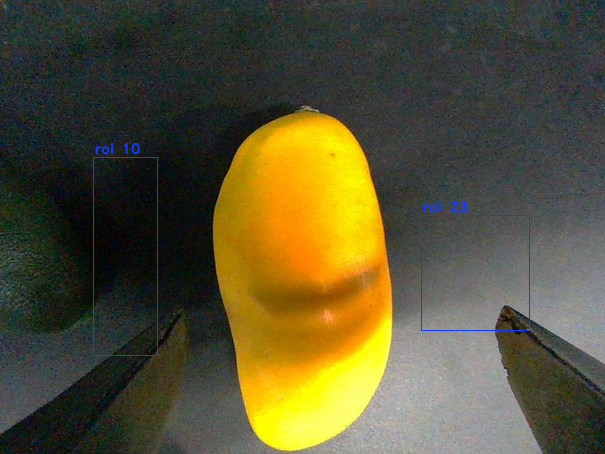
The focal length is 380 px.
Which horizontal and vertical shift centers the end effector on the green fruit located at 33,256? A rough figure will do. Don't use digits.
Left by ninety-five millimetres, up by two millimetres
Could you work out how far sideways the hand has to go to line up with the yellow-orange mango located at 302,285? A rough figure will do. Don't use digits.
Left by eight millimetres
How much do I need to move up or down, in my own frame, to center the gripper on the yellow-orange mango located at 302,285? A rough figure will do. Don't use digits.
Up by one millimetre
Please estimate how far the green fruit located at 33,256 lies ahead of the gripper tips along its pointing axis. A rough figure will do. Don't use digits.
Twenty-four millimetres
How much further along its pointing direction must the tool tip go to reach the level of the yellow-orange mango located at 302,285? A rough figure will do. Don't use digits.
Twelve millimetres
